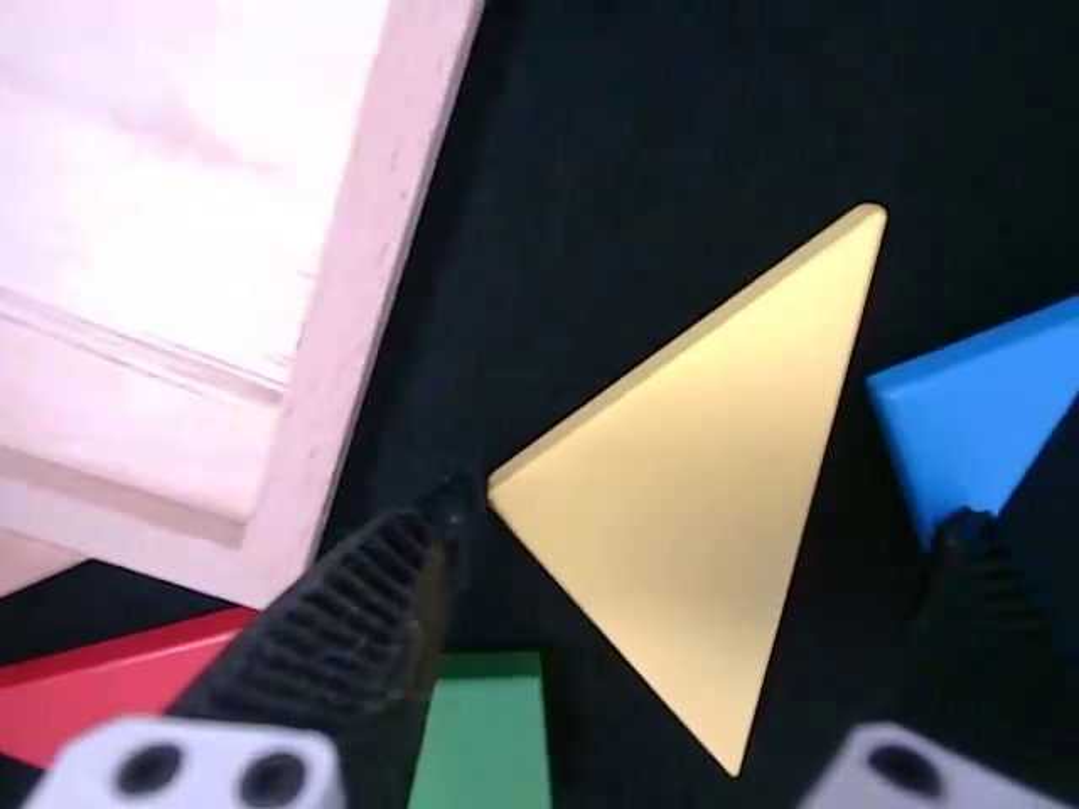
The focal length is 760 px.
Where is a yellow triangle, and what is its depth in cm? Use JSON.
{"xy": [675, 489], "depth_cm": 12.0}
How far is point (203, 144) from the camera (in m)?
0.11
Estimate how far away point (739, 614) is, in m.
0.13
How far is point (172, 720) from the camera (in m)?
0.08
